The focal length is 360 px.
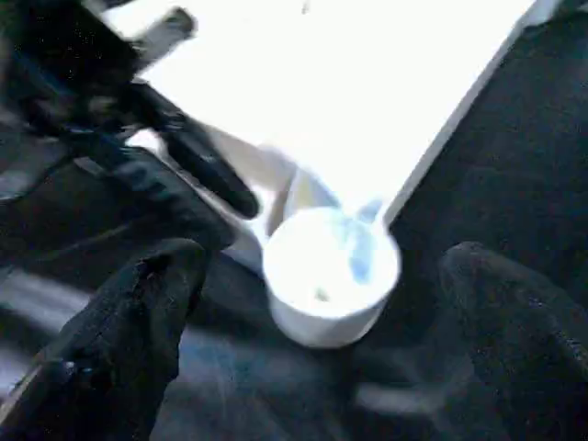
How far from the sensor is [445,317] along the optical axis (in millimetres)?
204

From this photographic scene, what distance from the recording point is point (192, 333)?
0.654ft

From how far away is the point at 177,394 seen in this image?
7.05 inches

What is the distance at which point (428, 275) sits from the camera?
0.22 metres

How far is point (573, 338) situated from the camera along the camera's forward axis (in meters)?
0.06

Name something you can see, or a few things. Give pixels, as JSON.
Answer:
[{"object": "socket", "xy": [331, 267]}]
